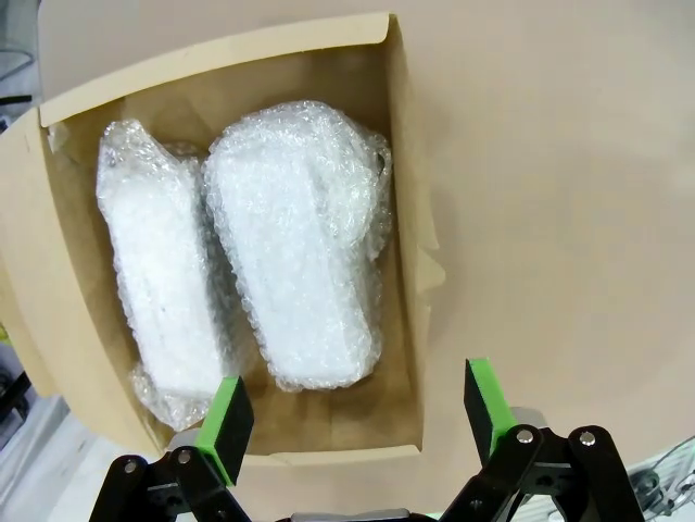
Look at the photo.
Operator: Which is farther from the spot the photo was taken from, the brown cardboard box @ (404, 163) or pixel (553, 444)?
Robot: the brown cardboard box @ (404, 163)
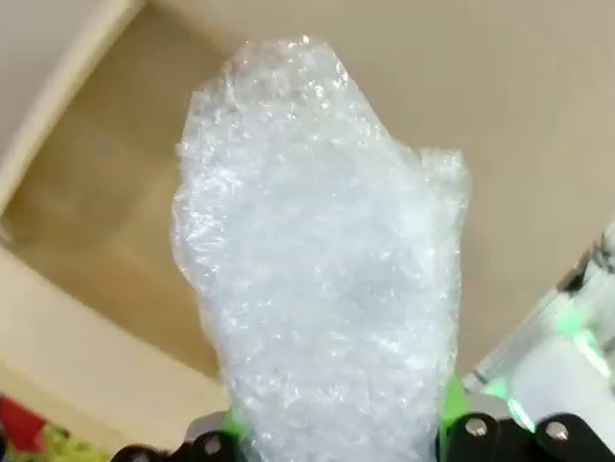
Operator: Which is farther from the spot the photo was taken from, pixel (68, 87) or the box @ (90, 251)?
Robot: the box @ (90, 251)
